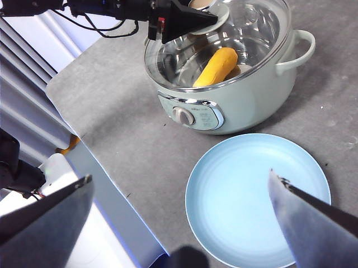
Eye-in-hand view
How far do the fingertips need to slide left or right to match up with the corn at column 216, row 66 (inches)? Approximately 2.4in to the right.
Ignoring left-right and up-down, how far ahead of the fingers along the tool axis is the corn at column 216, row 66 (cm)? It's 34.6cm.
